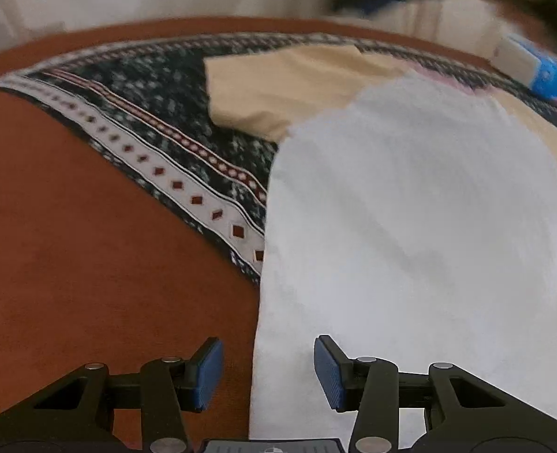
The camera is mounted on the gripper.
From where the camera sits, does the spot at (20, 222) lie nearer than the spot at (90, 56)?
A. Yes B. No

A

From the camera, how far is the spot at (47, 230)?
A. 12.1 centimetres B. 19.5 centimetres

B

Please identify which of the spot at (258, 180) and the spot at (351, 104) is nearest the camera.
A. the spot at (258, 180) B. the spot at (351, 104)

A

For the log: distance between the spot at (20, 222) and the spot at (47, 230)? (in centimetres)

2.8 centimetres.

Please tell me the depth of the spot at (543, 382) as seen from the camera.
A. 37.5 centimetres B. 16.0 centimetres C. 10.5 centimetres D. 24.5 centimetres

B

What's the depth to the spot at (5, 151)?
A. 23.2 centimetres B. 49.6 centimetres C. 10.9 centimetres D. 105.8 centimetres

A

Please compute the straight-line distance between the spot at (258, 180) and the spot at (351, 104).
A. 11.5 centimetres B. 19.5 centimetres

A

